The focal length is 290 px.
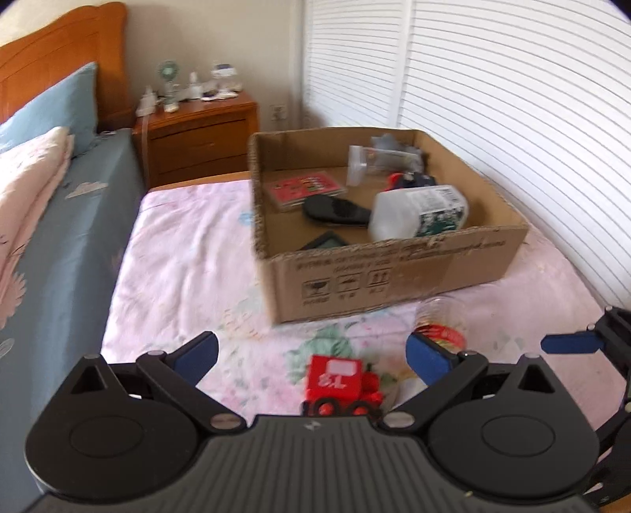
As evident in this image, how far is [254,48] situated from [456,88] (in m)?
1.045

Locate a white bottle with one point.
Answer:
(420,213)

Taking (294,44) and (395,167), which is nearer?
(395,167)

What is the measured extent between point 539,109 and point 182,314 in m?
0.632

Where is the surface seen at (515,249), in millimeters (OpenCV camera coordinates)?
(197, -14, 236)

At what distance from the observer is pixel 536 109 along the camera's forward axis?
363mm

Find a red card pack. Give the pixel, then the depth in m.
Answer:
[304,190], 0.334 m

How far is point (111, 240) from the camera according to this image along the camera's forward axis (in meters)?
0.556

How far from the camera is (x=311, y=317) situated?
235mm

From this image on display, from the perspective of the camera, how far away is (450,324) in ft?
0.616

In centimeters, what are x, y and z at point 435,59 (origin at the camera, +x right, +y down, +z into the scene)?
(29.5, -49.3, 53.2)

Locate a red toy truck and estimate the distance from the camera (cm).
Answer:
(339, 385), 17.5 cm

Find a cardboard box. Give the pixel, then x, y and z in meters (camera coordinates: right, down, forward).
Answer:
[398, 272], at (0.066, 0.006, 0.218)

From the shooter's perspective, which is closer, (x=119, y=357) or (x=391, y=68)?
(x=119, y=357)

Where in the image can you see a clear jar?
(365, 164)

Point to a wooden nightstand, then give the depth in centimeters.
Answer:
(197, 134), 94.2 centimeters

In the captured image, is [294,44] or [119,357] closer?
[119,357]

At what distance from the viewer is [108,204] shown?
0.574m

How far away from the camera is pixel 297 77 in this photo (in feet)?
4.159

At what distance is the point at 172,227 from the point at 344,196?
0.212 m

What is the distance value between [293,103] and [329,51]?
42.8 cm

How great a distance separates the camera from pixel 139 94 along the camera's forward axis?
97.7 cm

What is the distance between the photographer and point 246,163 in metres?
1.121
